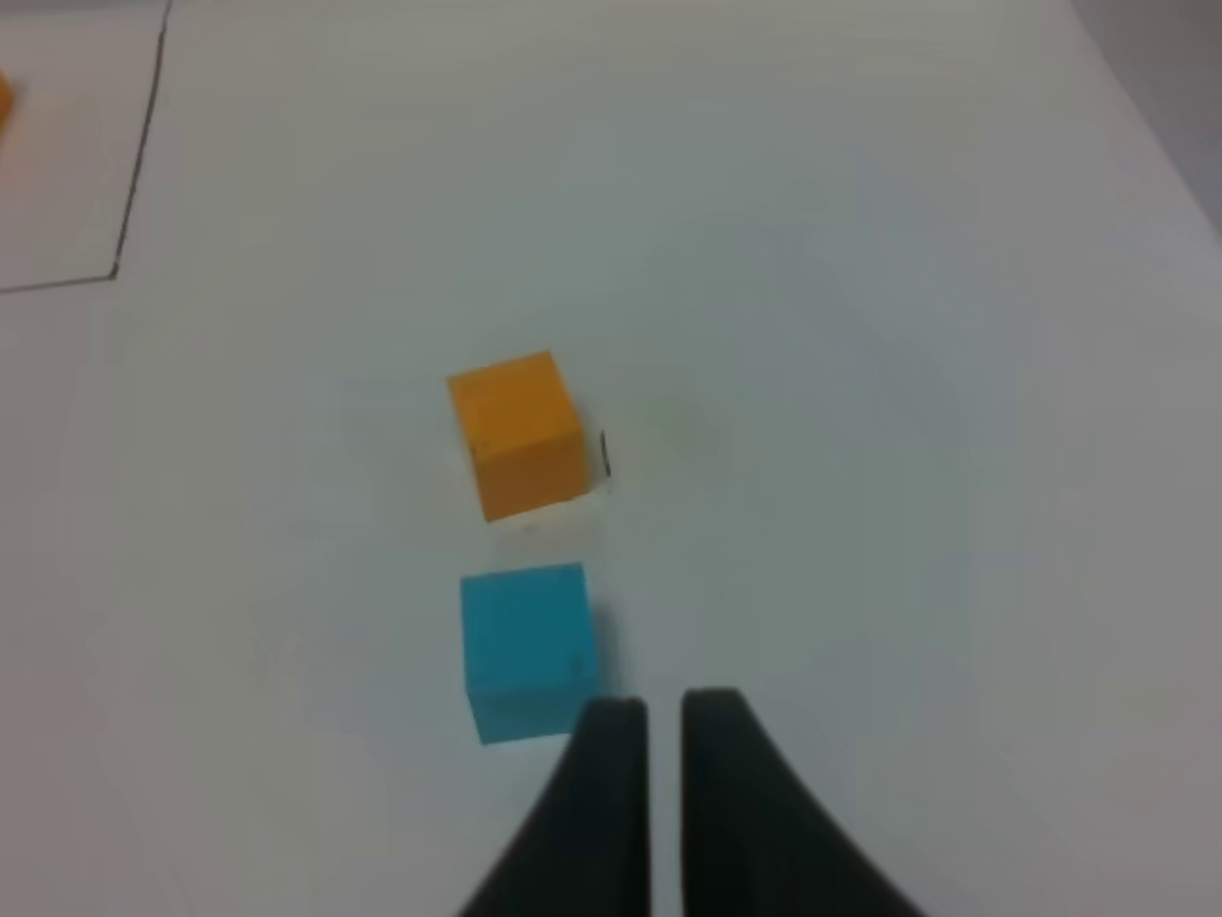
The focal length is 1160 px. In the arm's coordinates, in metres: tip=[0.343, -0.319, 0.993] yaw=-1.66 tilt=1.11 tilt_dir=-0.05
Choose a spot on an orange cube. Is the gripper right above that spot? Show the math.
Orange cube: at (520, 419)
Going straight down, the gripper lands: below the image
Gap right in the image ~ -0.040 m
Gap up in the image ~ 0.220 m
Image right, in the arm's axes = (cos(yaw), sin(yaw)) = (cos(-1.66), sin(-1.66)) = (-0.089, -0.996)
Image up, in the arm's axes = (-sin(yaw), cos(yaw)) = (0.996, -0.089)
Move = gap right * image right + gap up * image up = -0.040 * (-0.089, -0.996) + 0.220 * (0.996, -0.089) = (0.223, 0.020) m
New position = tip + move = (0.343, -0.319) + (0.223, 0.020) = (0.566, -0.299) m
Length of the move = sqrt(0.223**2 + 0.020**2) = 0.224 m
Lined up (within 0.02 m)? 0.224 >= 0.02, so no
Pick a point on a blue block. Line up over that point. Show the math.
Blue block: at (527, 621)
Going straight down, the gripper lands: below the image
Gap right in the image ~ -0.036 m
Gap up in the image ~ 0.141 m
Image right, in the arm's axes = (cos(yaw), sin(yaw)) = (cos(-1.66), sin(-1.66)) = (-0.089, -0.996)
Image up, in the arm's axes = (-sin(yaw), cos(yaw)) = (0.996, -0.089)
Move = gap right * image right + gap up * image up = -0.036 * (-0.089, -0.996) + 0.141 * (0.996, -0.089) = (0.144, 0.023) m
New position = tip + move = (0.343, -0.319) + (0.144, 0.023) = (0.487, -0.296) m
Length of the move = sqrt(0.144**2 + 0.023**2) = 0.146 m
Already lined up (within 0.02 m)? 0.146 >= 0.02, so no
